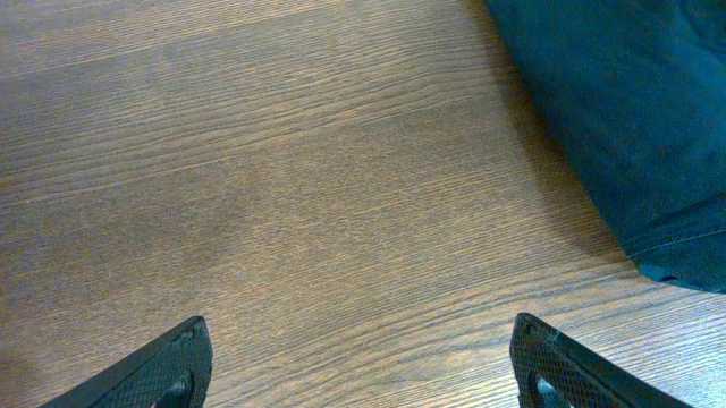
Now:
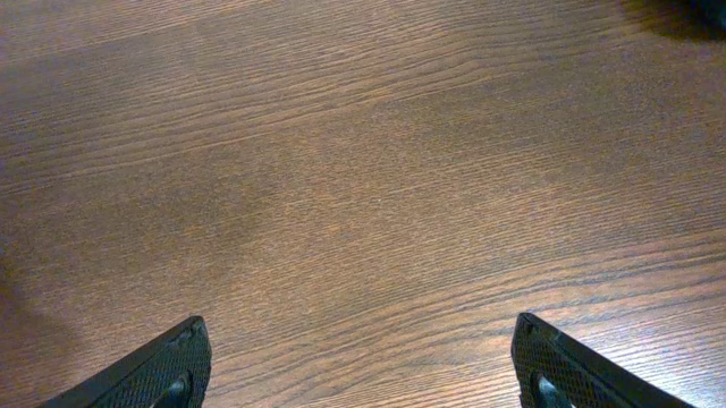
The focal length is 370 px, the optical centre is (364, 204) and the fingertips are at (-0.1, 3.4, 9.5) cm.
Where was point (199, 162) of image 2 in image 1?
[165, 186]
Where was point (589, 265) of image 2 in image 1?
[547, 278]
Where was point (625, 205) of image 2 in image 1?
[578, 220]
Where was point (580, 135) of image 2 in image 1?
[535, 154]
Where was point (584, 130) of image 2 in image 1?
[539, 150]
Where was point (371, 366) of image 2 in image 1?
[341, 386]
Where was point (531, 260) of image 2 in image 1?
[493, 275]
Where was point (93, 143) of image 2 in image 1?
[54, 168]
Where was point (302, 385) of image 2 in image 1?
out of view
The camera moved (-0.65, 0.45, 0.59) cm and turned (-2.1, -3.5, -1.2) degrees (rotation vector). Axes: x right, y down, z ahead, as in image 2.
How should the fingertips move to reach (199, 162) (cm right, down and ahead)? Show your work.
In image 1: (165, 186)
Lens distortion: small
Without the rotation = (165, 186) rotated by (2.1, 3.5, 1.2) degrees = (193, 169)
Parallax in y = 169 − 162 = 7 px, too small to triangulate
Estimated depth ≈ 24.9 cm
Right of the camera = (x − centre x) × depth / focal length = (199 − 364) × 24.9 / 370 = -11.1 cm
Down from the camera = (y − centre y) × depth / focal length = (162 − 204) × 24.9 / 370 = -2.8 cm
Offset = (right, down, depth) − fingertips = (-11.1, -2.8, 24.9) − (-0.1, 3.4, 9.5) = (-11.0, -6.2, 15.4) cm
Would closing now pinch that exact spot? no
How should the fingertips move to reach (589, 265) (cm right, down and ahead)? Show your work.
In image 1: (547, 278)
Lens distortion: small
Without the rotation = (547, 278) rotated by (2.1, 3.5, 1.2) degrees = (573, 270)
Parallax in x = 573 − 589 = -16 px
Pixels from centre = 573 − 364 = 209 px
Depth = (focal length × move right − pixels from centre × move ahead) / parallax = (370 × (-0.65) − 209 × 0.59) / (-16) = (-240.5 − 123.31) / (-16) = -363.81 / (-16) = 22.7 cm
Right of the camera ≈ 14.0 cm
Down from the camera ≈ 3.8 cm
Offset = (right, down, depth) − fingertips = (14.0, 3.8, 22.7) − (-0.1, 3.4, 9.5) = (14.1, 0.4, 13.2) cm
Would closing now pinch that exact spot? no
